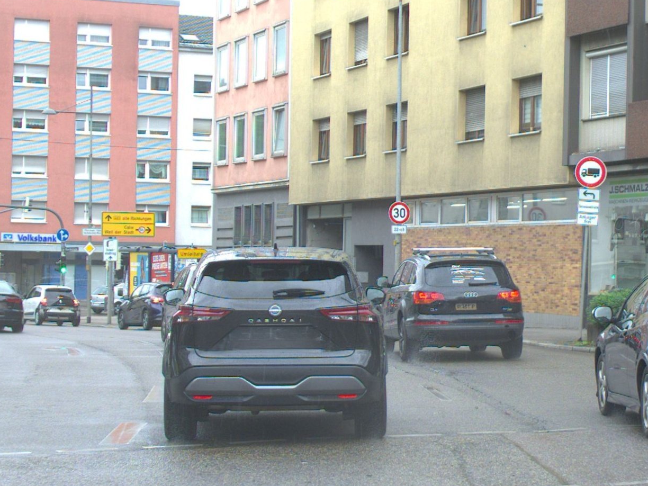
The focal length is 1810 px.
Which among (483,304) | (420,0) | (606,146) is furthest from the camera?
(420,0)

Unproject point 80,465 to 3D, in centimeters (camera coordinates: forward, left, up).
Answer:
(1342, 179, -163)

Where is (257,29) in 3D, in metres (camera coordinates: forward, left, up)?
(67.98, 2.50, 7.90)

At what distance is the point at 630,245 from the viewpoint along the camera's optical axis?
136ft

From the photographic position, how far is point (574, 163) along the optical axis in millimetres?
42221

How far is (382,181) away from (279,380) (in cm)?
4043

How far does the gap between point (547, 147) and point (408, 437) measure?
1148 inches

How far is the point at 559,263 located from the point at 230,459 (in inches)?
1220

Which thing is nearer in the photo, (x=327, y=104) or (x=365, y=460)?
(x=365, y=460)

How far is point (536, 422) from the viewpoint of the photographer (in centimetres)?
1699

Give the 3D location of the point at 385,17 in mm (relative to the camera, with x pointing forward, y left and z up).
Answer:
(54256, -1834, 6688)

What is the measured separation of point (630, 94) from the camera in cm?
4039

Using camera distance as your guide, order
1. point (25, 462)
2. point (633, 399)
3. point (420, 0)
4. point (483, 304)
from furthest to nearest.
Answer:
point (420, 0)
point (483, 304)
point (633, 399)
point (25, 462)

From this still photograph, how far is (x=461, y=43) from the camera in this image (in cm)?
4869

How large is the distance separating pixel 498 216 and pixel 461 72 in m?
7.51

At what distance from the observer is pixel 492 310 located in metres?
27.9

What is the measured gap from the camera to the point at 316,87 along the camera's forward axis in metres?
60.3

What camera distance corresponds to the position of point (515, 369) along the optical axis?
86.1 feet

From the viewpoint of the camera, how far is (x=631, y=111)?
40235 mm

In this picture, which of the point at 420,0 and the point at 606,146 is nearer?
the point at 606,146

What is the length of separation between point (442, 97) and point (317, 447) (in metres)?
36.2

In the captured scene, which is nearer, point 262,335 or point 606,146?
point 262,335

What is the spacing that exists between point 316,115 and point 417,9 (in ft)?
42.7
